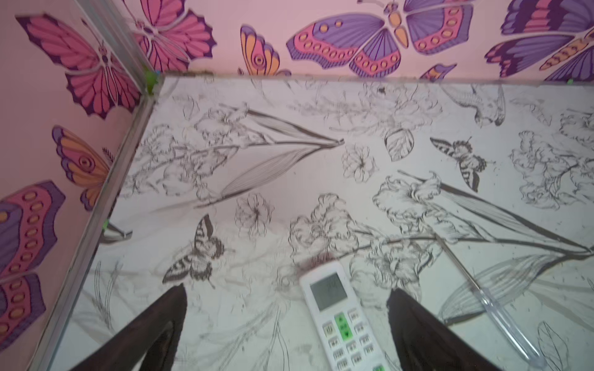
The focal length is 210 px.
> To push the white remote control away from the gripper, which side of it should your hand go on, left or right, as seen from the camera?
left
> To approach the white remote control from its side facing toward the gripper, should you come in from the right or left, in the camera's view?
left
